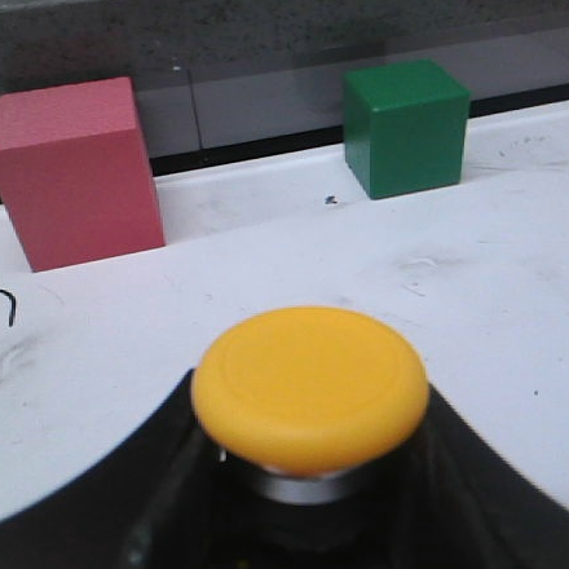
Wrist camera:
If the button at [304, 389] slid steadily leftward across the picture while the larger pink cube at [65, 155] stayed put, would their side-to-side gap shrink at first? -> yes
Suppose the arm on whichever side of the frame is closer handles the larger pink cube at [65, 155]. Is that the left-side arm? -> yes
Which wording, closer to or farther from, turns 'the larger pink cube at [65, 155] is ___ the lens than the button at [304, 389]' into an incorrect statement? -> closer to
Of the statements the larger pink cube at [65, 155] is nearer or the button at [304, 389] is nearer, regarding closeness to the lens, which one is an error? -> the larger pink cube is nearer
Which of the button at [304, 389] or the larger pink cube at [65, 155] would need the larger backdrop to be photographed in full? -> the larger pink cube
